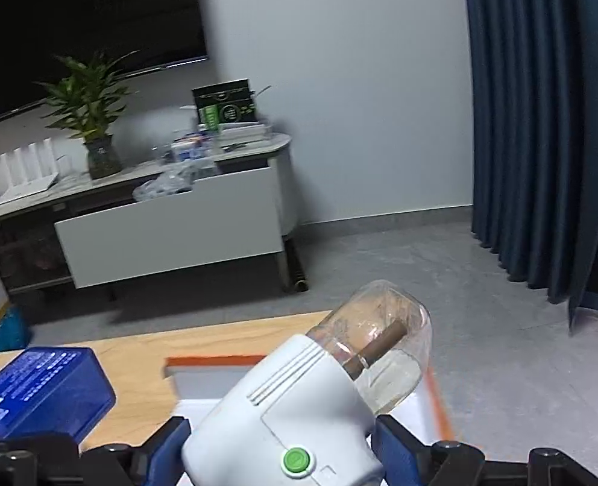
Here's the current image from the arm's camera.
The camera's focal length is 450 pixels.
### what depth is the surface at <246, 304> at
approximately 134.9 cm

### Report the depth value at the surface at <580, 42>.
approximately 87.6 cm

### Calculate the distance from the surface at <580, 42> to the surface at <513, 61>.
approximately 26.3 cm

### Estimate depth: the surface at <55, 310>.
approximately 145.8 cm

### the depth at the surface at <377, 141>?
approximately 159.5 cm

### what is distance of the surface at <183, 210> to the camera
approximately 114.3 cm

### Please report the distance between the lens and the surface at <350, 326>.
approximately 12.3 cm

